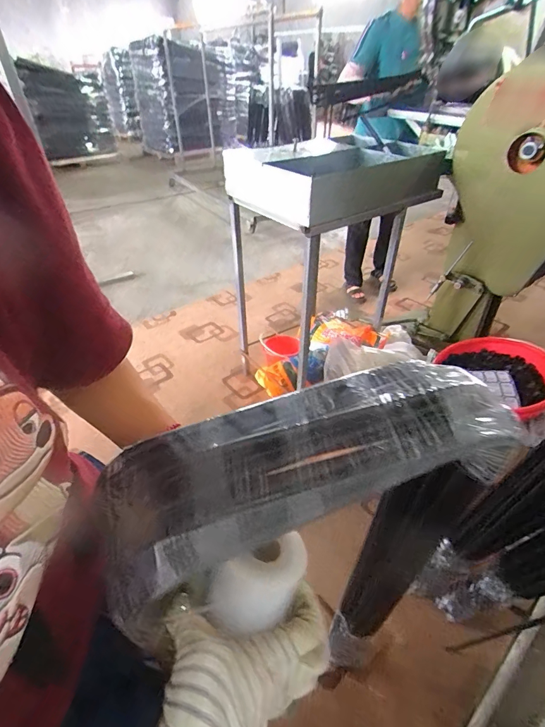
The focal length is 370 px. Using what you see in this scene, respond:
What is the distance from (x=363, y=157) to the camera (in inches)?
44.99

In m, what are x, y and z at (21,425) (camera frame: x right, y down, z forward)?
(-0.145, 0.036, 0.215)

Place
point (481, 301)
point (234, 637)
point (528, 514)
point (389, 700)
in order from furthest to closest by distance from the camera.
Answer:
point (481, 301)
point (389, 700)
point (528, 514)
point (234, 637)

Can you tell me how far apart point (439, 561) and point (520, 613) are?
0.901ft

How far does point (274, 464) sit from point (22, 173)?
0.236m

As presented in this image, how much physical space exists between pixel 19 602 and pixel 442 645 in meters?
1.070

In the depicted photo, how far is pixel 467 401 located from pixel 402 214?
106.7cm

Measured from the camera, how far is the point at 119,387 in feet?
1.201

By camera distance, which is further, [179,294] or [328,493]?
[179,294]

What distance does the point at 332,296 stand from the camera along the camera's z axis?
2323mm

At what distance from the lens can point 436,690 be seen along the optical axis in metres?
0.848

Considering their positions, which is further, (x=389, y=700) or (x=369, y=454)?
(x=389, y=700)

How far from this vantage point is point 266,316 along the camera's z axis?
214.3 centimetres

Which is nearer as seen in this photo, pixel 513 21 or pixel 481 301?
pixel 513 21

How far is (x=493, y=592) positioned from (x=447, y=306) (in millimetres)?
1047

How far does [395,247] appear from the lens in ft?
4.500

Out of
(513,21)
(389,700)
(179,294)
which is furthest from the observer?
(179,294)

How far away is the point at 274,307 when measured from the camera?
216.4cm

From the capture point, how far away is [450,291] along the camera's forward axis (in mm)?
1470

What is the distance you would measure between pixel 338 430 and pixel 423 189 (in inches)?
44.73

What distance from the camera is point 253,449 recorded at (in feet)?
0.886

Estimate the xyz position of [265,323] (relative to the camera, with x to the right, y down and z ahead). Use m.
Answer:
(-0.038, -0.229, 2.127)

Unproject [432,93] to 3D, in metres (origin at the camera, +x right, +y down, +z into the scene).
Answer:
(0.564, -0.952, 1.312)
